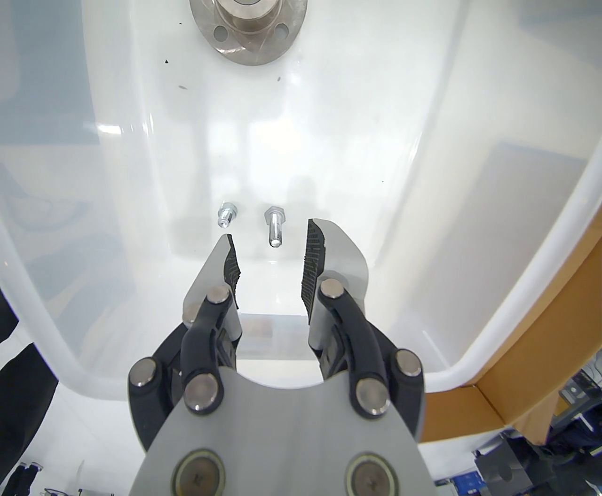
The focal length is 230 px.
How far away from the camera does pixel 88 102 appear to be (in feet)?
0.396

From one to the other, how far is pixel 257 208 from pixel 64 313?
0.373 ft

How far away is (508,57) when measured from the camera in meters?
0.122

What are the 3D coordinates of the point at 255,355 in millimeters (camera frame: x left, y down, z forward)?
(17, 61, 121)

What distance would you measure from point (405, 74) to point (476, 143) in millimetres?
73

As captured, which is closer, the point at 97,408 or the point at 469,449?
the point at 97,408

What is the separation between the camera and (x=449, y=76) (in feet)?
0.416

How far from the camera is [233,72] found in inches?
4.76

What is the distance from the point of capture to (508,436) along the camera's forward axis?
2.711 metres

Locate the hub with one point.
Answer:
(248,29)

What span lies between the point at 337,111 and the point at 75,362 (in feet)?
0.601

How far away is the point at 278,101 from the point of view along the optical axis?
130 millimetres

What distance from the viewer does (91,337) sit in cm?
10.1

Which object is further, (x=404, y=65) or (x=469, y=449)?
(x=469, y=449)

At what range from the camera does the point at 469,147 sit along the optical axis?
149 mm

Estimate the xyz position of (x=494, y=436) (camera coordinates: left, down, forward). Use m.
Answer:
(-2.853, 2.646, 2.717)

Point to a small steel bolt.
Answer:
(272, 226)

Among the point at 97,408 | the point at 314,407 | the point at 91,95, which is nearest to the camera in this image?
the point at 314,407

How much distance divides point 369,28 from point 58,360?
21.6 cm
